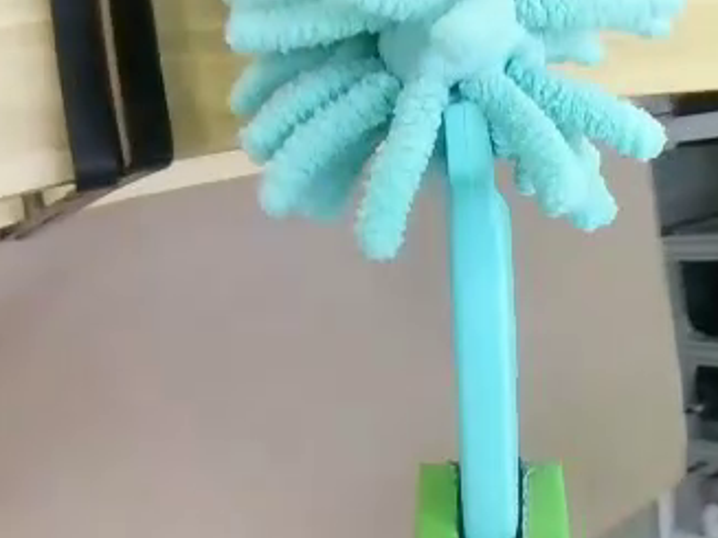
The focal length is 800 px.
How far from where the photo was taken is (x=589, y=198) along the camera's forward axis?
0.406 ft

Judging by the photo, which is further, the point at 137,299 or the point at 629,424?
the point at 629,424

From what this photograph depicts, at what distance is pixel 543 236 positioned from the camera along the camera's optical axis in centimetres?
71.4

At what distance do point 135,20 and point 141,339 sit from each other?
373mm

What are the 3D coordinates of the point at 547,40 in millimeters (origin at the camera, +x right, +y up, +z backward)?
(30, 38, -125)

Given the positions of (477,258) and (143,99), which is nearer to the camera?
(477,258)

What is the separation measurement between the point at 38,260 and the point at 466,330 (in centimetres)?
44.9

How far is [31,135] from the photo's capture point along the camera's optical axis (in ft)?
0.620

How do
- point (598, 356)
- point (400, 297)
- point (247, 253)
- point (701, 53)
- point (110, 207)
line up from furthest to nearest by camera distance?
point (598, 356)
point (400, 297)
point (247, 253)
point (110, 207)
point (701, 53)

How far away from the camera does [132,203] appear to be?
536 millimetres

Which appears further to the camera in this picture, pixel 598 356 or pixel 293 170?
pixel 598 356

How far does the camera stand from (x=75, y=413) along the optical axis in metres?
0.515

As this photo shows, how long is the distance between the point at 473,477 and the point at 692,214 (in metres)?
2.191

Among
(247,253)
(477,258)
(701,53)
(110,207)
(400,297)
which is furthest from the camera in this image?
(400,297)

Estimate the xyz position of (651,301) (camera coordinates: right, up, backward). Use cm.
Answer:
(30.1, -3.3, -78.5)

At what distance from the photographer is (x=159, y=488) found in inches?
21.36

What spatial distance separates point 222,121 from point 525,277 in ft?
1.734

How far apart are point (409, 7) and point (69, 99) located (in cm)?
11.3

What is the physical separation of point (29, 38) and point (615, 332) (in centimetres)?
67.6

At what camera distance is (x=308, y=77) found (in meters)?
0.127

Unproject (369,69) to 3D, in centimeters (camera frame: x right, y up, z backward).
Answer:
(0.1, 3.2, -12.4)

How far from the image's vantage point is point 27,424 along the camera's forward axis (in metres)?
0.498

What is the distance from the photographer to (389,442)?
0.636 metres
